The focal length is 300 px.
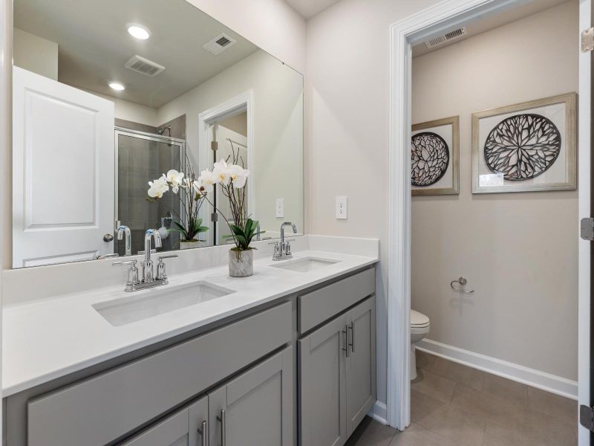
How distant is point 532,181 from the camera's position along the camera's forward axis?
1.98 meters

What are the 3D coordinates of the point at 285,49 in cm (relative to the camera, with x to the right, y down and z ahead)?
(-7, -111, 190)

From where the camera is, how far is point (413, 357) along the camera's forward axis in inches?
81.6

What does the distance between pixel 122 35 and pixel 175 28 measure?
0.25 m

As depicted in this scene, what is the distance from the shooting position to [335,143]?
74.2 inches

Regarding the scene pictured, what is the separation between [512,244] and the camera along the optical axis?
2074 millimetres

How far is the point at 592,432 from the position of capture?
117cm

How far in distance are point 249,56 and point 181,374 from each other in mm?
1609

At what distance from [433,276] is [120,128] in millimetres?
2356

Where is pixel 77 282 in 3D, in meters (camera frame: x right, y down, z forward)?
(-0.77, 0.21, 1.05)

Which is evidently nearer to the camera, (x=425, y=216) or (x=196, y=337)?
(x=196, y=337)

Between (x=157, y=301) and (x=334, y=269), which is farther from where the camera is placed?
(x=334, y=269)

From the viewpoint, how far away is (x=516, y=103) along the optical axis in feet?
6.71

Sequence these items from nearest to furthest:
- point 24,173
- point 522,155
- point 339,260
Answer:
point 24,173 → point 339,260 → point 522,155

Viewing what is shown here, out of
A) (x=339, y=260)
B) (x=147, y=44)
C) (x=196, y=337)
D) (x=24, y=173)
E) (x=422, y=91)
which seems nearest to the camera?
(x=196, y=337)

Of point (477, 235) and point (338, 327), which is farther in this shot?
point (477, 235)

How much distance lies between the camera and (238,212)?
1.64 metres

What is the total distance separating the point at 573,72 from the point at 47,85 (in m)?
2.74

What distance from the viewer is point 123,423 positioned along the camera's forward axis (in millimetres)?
645

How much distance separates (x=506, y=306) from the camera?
2105mm

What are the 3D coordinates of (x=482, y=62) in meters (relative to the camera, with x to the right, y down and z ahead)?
(1.37, -1.18, 2.18)

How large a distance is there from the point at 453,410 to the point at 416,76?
8.07 ft

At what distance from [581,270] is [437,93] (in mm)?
1710
